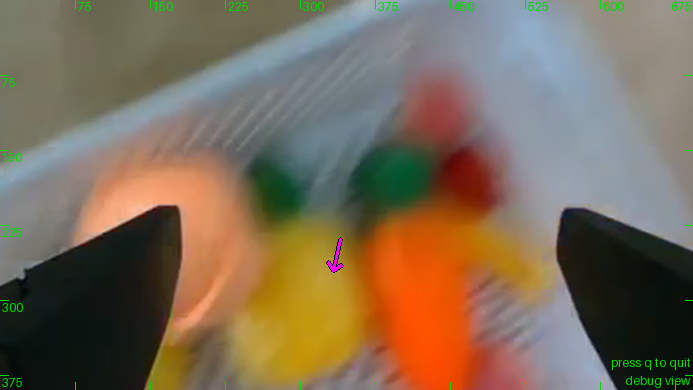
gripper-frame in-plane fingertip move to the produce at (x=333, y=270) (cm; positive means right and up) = -0.6, -5.1
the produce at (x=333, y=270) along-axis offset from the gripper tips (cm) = 6.3
